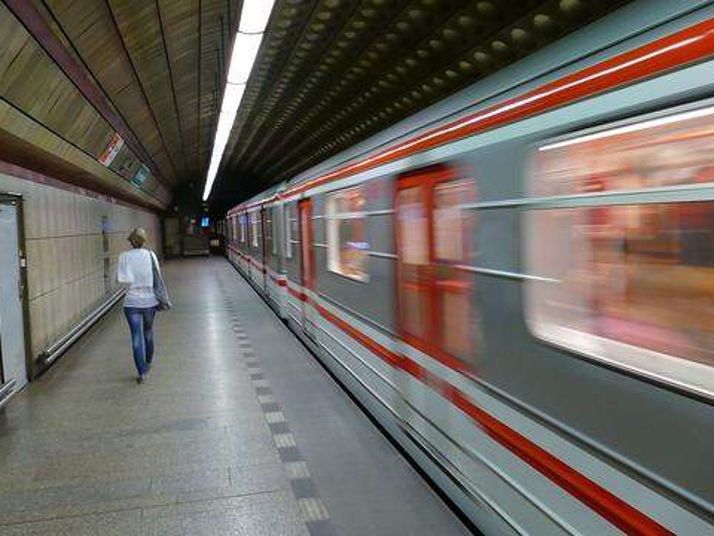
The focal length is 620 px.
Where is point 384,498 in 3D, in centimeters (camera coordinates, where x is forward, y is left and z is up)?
(362, -16, -133)

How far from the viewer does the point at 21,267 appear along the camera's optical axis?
663 centimetres

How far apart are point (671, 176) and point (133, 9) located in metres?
5.66

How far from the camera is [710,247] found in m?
1.64

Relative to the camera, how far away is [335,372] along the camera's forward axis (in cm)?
641

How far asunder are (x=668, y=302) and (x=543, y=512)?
1.05 metres

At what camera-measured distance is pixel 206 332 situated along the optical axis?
9.46m

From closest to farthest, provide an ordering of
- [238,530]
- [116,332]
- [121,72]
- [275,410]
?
[238,530] < [275,410] < [121,72] < [116,332]

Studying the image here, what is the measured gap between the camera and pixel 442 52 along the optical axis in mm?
7770

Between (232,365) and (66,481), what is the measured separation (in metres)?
3.26

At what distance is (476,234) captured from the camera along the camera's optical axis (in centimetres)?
285

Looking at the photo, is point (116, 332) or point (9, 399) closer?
point (9, 399)

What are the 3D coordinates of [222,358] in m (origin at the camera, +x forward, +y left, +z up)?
(7.61, 1.66, -1.11)

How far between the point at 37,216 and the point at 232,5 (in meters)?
3.44

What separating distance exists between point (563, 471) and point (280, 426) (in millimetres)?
3040

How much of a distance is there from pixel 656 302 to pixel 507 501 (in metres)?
1.27

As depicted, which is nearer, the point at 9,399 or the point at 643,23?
the point at 643,23

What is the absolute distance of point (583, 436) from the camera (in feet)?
6.93

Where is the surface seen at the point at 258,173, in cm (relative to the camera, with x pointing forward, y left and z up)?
(3203, 513, 489)

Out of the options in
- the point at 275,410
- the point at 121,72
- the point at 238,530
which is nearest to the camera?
the point at 238,530

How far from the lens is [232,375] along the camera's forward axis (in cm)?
667

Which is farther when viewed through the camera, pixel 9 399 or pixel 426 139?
pixel 9 399

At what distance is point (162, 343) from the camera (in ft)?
28.7
